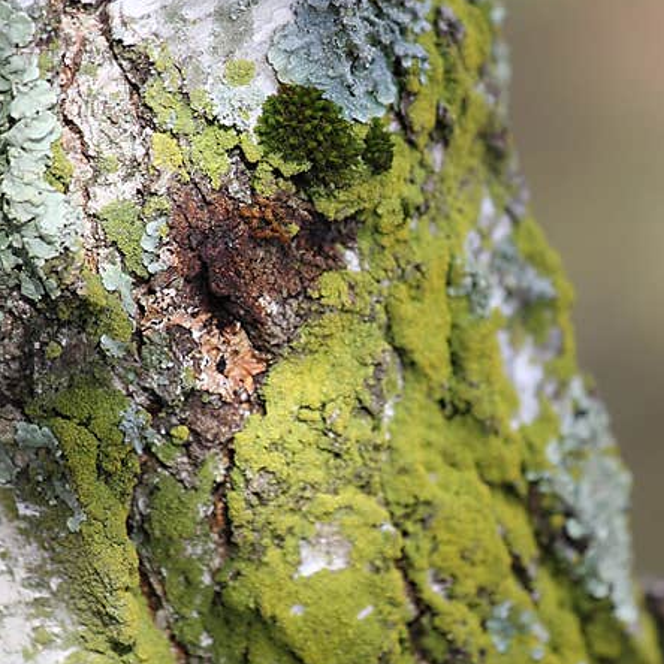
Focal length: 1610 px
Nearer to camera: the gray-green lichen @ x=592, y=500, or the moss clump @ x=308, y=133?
moss clump
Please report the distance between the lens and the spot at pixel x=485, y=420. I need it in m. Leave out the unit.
0.286
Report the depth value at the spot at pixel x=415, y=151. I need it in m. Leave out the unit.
0.271
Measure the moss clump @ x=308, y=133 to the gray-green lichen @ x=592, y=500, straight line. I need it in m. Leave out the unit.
0.092
